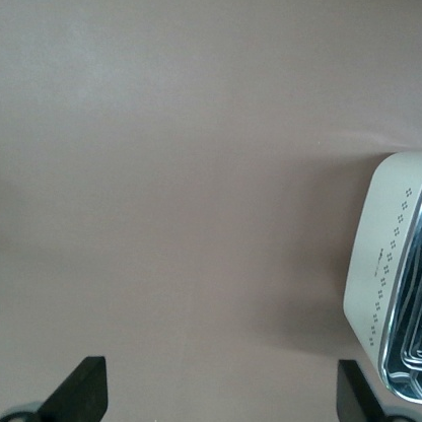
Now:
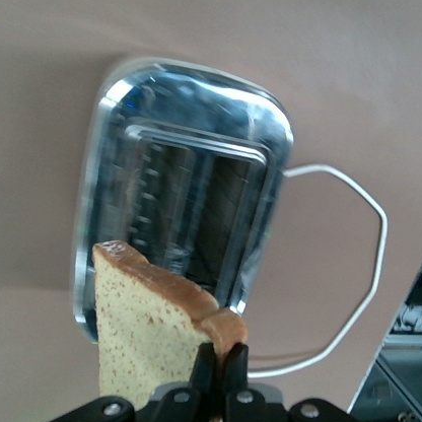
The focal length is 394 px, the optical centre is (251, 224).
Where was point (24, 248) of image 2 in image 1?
[293, 314]
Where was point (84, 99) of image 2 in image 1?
[354, 192]
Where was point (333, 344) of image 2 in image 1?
out of view
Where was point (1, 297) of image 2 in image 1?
[270, 358]
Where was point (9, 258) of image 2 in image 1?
[281, 323]
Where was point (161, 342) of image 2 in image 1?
out of view
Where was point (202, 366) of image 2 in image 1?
on the gripper
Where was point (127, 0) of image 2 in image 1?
[390, 113]
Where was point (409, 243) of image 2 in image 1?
out of view
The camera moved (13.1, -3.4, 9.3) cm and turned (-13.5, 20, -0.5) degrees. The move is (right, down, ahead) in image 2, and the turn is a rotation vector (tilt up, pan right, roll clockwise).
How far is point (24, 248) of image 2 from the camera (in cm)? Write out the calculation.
Match in image 1: (293, 314)
Lens distortion: small
With the camera's turn undone = (293, 314) rotated by (13.5, -20, 0.5) degrees = (153, 219)
Parallax in x = 153 − 24 = 129 px
Pixels from centre = 153 − 251 = -98 px
Depth = (focal length × move right − pixels from centre × move ahead) ÷ parallax = (394 × 13.1 − (-98) × 9.3) ÷ 129 = (5161.4 − (-911.4)) ÷ 129 = 6072.8 ÷ 129 = 47.1 cm
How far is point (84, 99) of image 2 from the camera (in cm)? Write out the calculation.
Match in image 1: (354, 192)
Lens distortion: small
With the camera's turn undone = (354, 192) rotated by (13.5, -20, 0.5) degrees = (216, 97)
Parallax in x = 216 − 84 = 132 px
Pixels from centre = 216 − 251 = -35 px
Depth = (focal length × move right − pixels from centre × move ahead) ÷ parallax = (394 × 13.1 − (-35) × 9.3) ÷ 132 = (5161.4 − (-325.5)) ÷ 132 = 5486.9 ÷ 132 = 41.6 cm
